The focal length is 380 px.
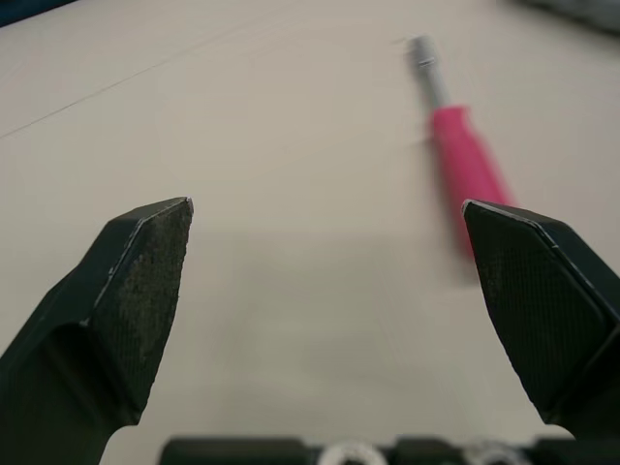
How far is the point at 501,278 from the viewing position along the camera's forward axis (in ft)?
0.265

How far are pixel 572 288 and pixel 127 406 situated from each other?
7.7 cm

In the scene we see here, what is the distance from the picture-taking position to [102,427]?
0.063 meters

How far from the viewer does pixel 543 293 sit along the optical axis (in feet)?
0.220

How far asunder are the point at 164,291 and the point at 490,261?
0.236 ft

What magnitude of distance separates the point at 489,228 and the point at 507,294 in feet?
0.052

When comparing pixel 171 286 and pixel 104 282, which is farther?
pixel 171 286

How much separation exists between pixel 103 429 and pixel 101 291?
0.081ft

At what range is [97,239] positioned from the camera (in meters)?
0.067

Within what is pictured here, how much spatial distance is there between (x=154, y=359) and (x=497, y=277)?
0.073 metres

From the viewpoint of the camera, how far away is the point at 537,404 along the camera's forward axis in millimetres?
69

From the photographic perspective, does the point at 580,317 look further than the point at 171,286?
No

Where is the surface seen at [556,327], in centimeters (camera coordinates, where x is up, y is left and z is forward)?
(-1.7, -4.2, 6.4)

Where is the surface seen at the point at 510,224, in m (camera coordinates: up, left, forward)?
(0.001, -0.041, 0.077)

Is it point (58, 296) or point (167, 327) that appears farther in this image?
point (167, 327)

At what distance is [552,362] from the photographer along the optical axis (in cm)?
6.6

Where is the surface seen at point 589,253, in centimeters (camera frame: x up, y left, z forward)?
(-0.4, -4.8, 6.4)

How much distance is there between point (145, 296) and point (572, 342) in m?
0.074

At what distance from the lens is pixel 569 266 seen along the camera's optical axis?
62 millimetres

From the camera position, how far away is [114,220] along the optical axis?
0.072m

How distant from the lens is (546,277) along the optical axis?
66 mm
